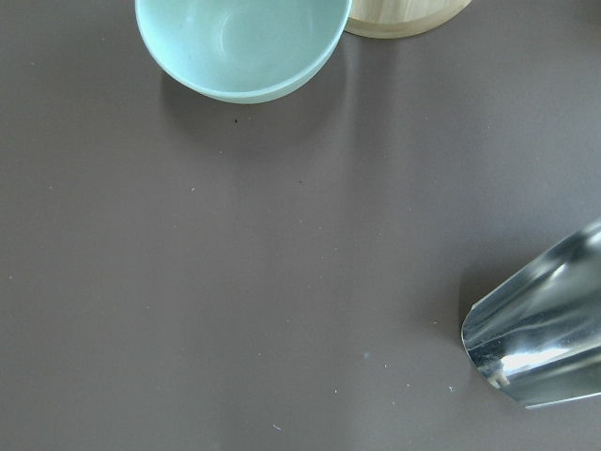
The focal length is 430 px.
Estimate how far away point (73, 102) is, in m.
0.330
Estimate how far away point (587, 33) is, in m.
0.294
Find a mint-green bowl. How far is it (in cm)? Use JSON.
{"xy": [237, 51], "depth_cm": 31.3}
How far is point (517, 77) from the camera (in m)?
0.297
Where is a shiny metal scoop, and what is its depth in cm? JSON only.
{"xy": [531, 335], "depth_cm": 26.9}
